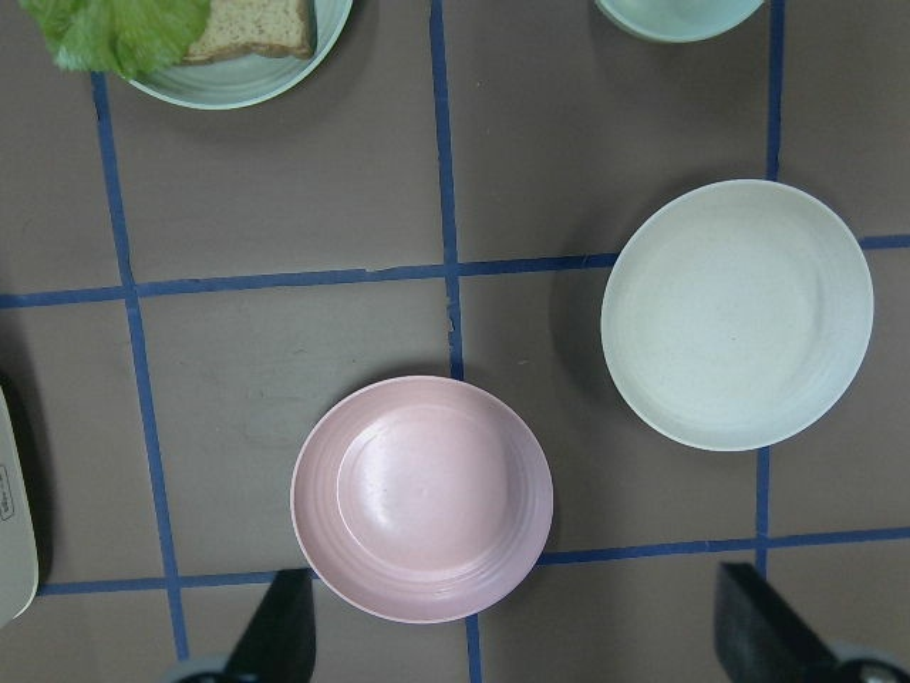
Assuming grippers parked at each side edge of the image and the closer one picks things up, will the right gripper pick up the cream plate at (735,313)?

Yes.

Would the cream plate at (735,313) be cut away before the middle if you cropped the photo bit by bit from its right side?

Yes.

